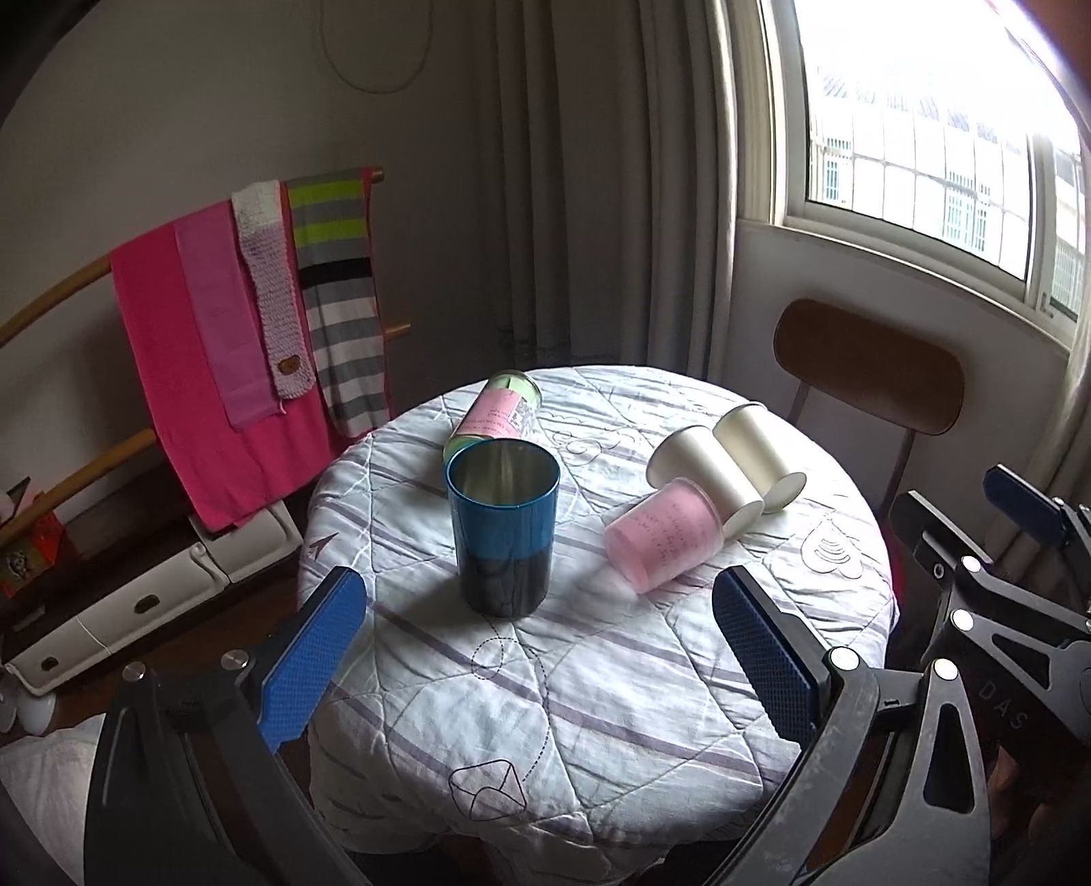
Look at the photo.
Is less or more of the white cup at pixel 748,432 found on the photo's right half than on its left half?
=> more
Is the white cup at pixel 748,432 lost if only the right half of the frame is kept?
=> no
